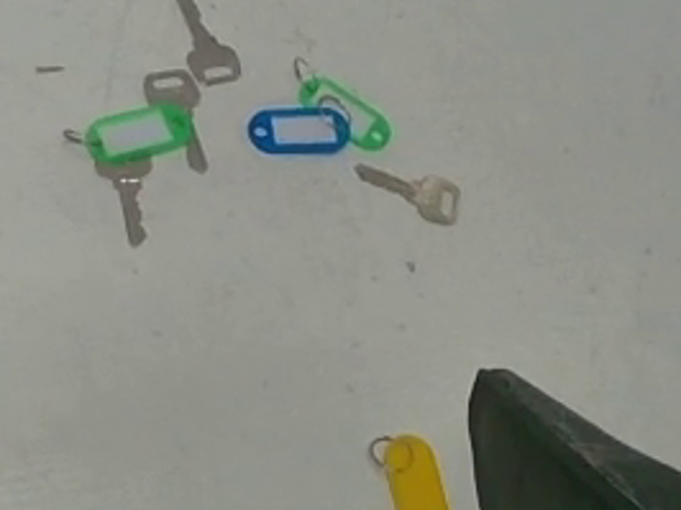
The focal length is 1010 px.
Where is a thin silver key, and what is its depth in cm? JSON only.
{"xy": [436, 196], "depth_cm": 47.6}
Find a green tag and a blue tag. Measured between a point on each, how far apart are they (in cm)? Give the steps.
Green tag: pixel (129, 137), depth ≈ 44.2 cm
Blue tag: pixel (298, 129), depth ≈ 47.1 cm
Gap in the image plane ≈ 7.6 cm
Depth gap = 47.1 - 44.2 = 2.9 cm
Distance = √(gap in the image plane² + depth gap²) = √(7.6² + 2.9²) = 8.1 cm
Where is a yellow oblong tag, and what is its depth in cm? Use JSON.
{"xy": [413, 465], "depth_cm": 41.6}
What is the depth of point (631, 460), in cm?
10.6
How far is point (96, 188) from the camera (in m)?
0.430
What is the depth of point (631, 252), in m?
0.495
